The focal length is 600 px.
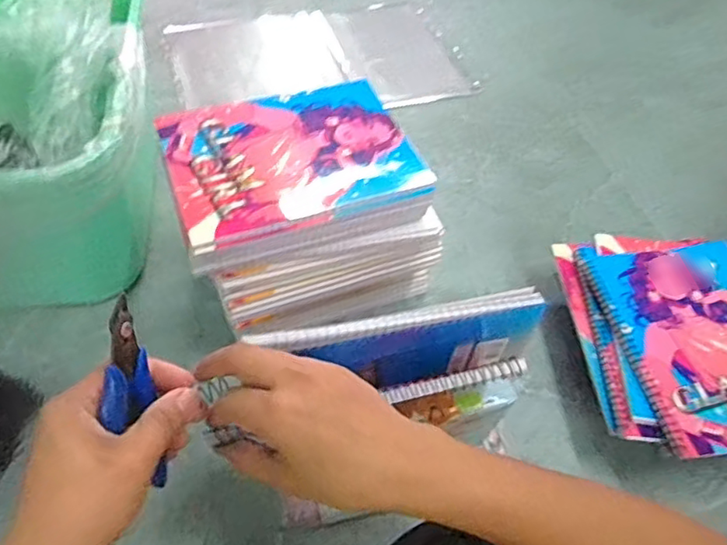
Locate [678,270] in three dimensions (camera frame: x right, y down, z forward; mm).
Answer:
(304, -3, 581)

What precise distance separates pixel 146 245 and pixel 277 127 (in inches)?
8.27

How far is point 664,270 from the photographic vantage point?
58.0cm

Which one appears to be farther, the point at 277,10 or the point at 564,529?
the point at 277,10

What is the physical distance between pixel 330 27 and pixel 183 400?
0.752m

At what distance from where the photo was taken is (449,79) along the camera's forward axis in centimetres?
85.4

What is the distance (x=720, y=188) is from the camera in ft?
2.544

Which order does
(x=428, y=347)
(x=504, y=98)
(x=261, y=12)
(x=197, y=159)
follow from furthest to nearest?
1. (x=261, y=12)
2. (x=504, y=98)
3. (x=197, y=159)
4. (x=428, y=347)

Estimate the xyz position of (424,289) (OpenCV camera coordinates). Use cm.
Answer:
(6.5, 1.8, 63.4)

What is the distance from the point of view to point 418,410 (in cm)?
41.5

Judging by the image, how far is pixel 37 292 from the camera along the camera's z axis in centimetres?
56.1

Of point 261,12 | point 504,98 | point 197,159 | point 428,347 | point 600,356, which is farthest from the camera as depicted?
point 261,12

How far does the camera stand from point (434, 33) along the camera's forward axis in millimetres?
916

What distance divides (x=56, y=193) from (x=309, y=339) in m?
0.231

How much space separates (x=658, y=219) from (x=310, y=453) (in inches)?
23.27

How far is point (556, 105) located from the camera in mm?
834

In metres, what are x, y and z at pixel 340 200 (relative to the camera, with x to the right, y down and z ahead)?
(-0.018, -0.057, 0.470)

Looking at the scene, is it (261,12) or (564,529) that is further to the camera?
(261,12)

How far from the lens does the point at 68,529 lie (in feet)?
0.880

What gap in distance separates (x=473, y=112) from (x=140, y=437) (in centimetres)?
65.5

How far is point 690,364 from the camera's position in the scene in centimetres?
52.2

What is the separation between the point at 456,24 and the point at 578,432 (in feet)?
2.146

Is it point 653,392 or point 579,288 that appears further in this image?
point 579,288
